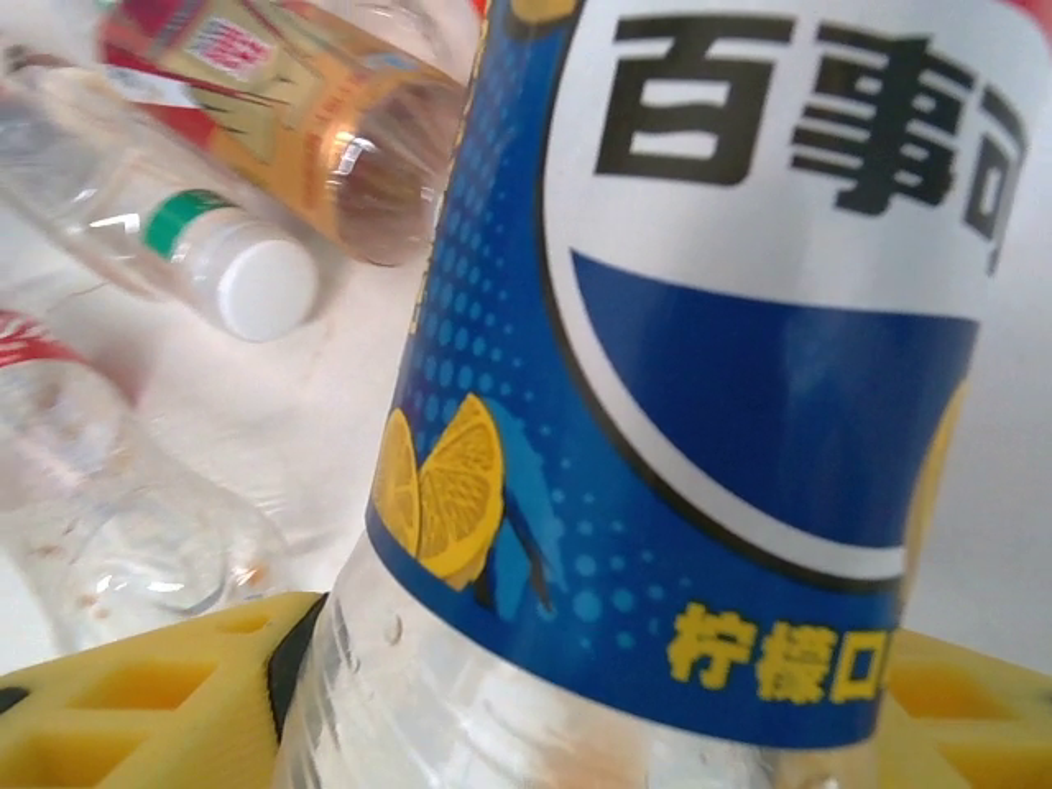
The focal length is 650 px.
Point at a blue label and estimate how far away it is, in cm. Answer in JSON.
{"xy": [684, 365], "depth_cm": 4.8}
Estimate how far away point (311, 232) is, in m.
0.253
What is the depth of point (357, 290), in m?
0.244
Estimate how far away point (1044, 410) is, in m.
0.162
